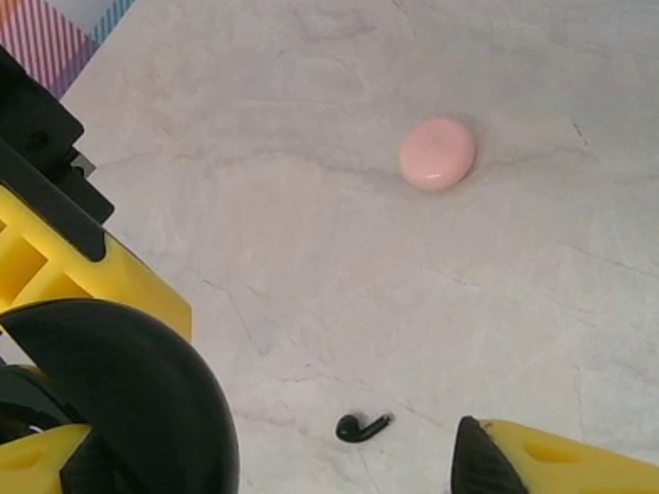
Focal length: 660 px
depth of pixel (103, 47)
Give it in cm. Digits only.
70
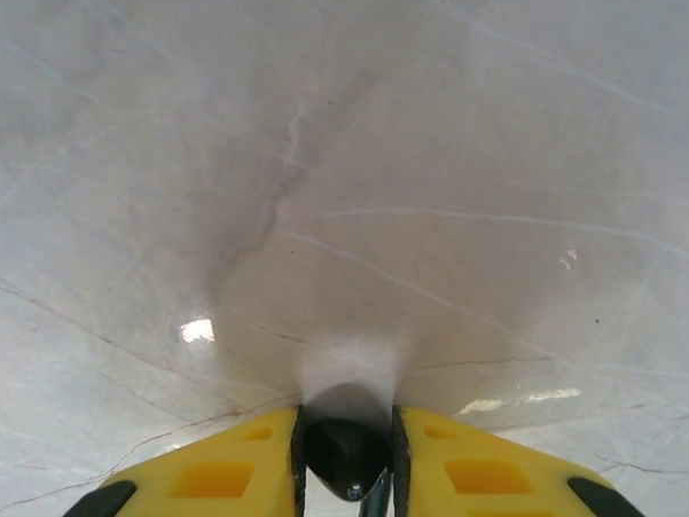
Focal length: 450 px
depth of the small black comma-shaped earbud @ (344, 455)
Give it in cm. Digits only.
9
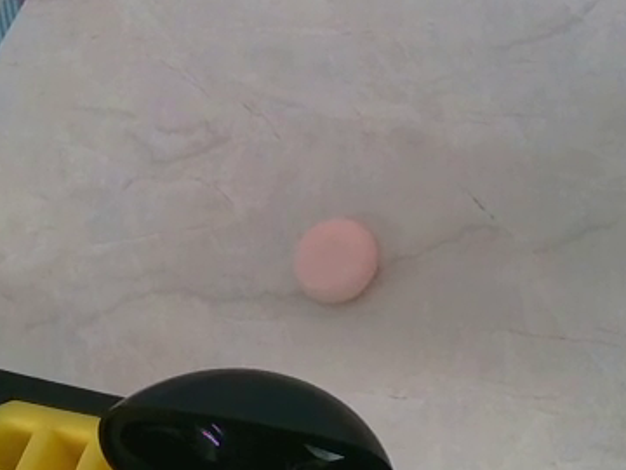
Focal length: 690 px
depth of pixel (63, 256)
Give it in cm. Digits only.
50
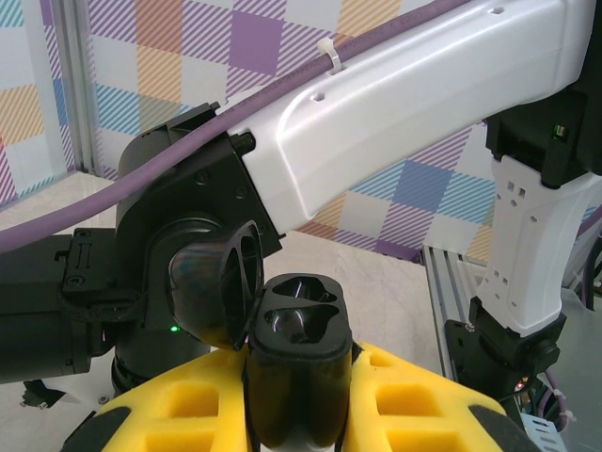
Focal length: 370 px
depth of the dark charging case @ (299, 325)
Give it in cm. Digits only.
8
